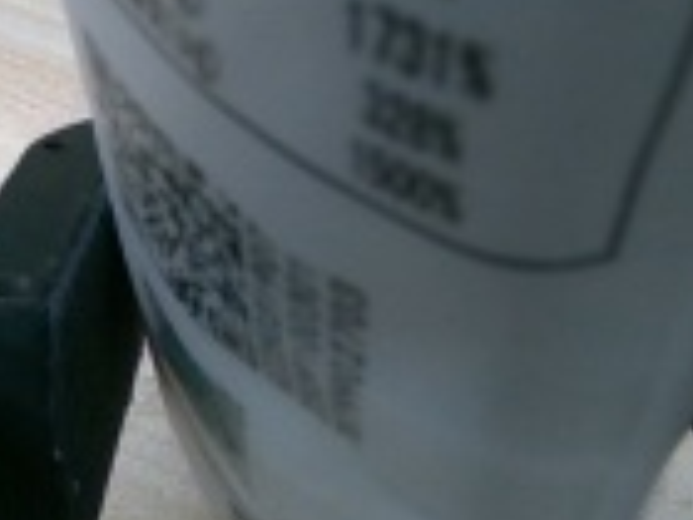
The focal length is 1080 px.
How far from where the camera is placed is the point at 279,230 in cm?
4.6

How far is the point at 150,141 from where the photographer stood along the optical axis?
0.049m

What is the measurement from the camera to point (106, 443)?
0.083 metres

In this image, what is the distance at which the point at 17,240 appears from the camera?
0.076 m

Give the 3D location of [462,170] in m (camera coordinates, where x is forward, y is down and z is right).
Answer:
(0.039, -0.003, 0.004)

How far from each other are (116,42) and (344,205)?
0.013 meters

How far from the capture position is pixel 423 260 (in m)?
0.044

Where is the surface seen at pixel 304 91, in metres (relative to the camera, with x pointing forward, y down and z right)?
(0.039, -0.006, -0.002)

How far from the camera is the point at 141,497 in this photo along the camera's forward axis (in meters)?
0.126

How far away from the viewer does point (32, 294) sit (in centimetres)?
7.0

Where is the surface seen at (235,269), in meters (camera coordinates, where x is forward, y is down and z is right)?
(0.051, 0.000, -0.005)

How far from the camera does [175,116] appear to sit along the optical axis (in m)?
0.045

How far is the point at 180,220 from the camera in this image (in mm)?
52
